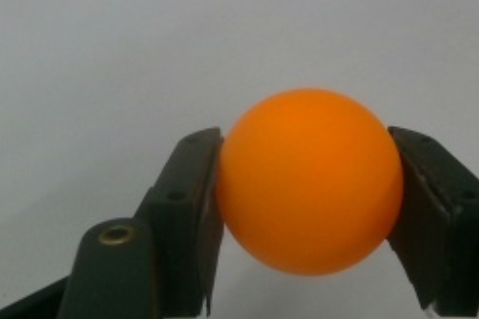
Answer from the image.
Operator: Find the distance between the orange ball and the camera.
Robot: 6.7 cm
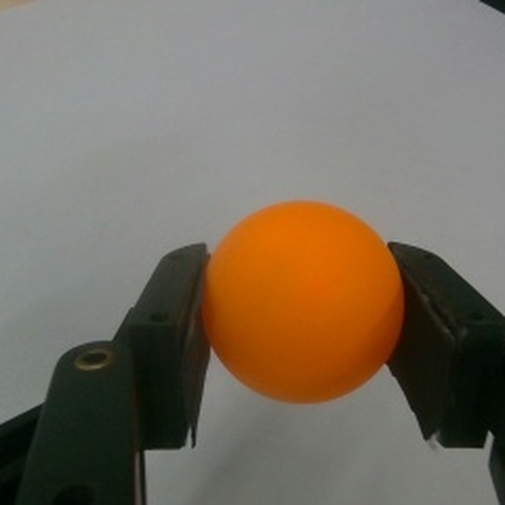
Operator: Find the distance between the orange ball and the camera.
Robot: 6.7 cm
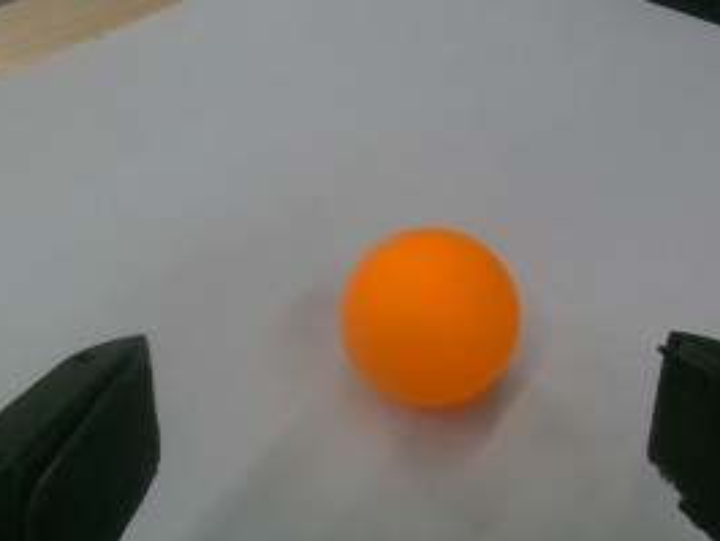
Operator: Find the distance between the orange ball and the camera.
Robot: 11.8 cm
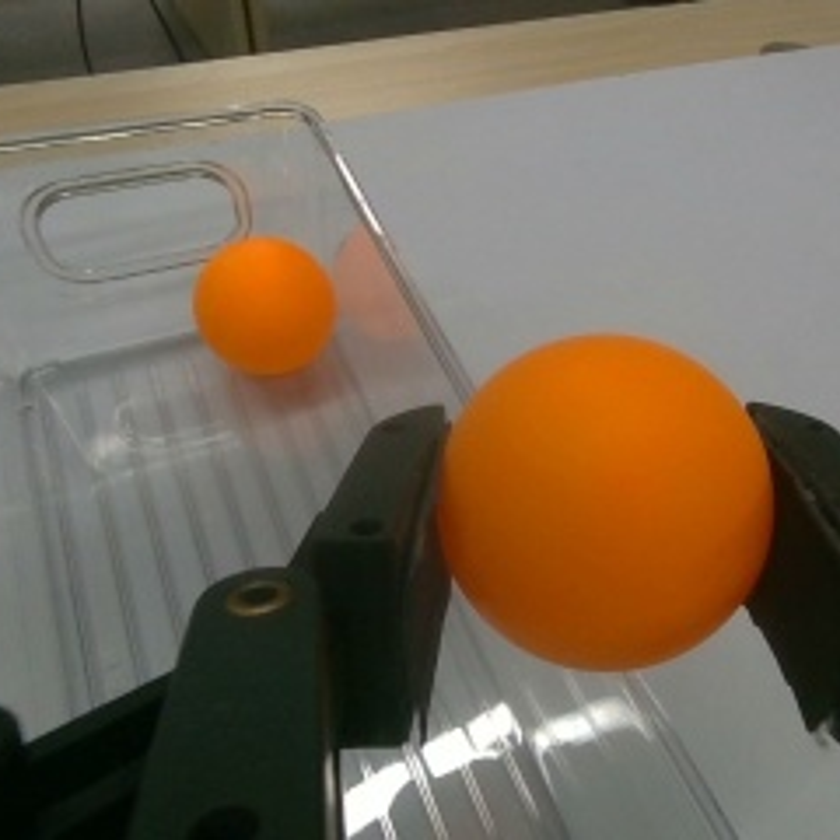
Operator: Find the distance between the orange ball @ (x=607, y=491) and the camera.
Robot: 6.7 cm
